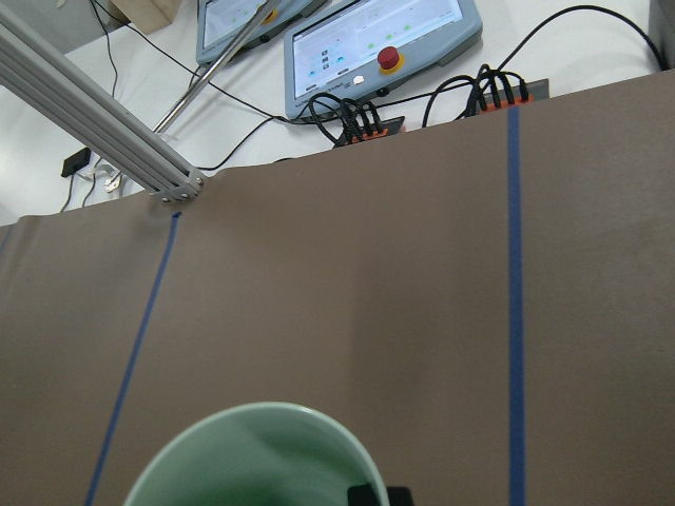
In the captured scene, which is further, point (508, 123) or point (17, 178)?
point (17, 178)

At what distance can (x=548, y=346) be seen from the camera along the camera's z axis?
1.131ft

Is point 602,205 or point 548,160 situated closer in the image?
point 602,205

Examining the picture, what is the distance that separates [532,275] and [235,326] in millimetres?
281

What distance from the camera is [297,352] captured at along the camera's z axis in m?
0.439

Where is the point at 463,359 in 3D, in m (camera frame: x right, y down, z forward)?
(0.095, 0.082, 0.368)

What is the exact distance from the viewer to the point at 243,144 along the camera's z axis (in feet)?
2.623

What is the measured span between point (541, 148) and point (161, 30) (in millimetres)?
1051

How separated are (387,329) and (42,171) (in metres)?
1.029

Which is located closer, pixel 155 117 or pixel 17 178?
pixel 155 117

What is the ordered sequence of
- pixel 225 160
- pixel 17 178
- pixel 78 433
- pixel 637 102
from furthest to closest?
pixel 17 178
pixel 225 160
pixel 78 433
pixel 637 102

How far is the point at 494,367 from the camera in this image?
0.355 meters

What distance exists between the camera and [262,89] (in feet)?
2.785

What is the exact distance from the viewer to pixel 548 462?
1.027ft

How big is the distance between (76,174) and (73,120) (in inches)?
23.29

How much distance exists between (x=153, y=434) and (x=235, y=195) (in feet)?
0.897

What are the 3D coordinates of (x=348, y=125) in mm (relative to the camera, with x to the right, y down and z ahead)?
(14, -159, 616)

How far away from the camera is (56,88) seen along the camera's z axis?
0.459 m

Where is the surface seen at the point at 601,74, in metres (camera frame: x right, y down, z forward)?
(0.294, -0.198, 0.541)

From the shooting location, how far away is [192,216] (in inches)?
23.56

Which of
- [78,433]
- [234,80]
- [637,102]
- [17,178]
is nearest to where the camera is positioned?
[637,102]

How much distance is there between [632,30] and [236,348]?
558mm

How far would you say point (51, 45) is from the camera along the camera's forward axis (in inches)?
17.57
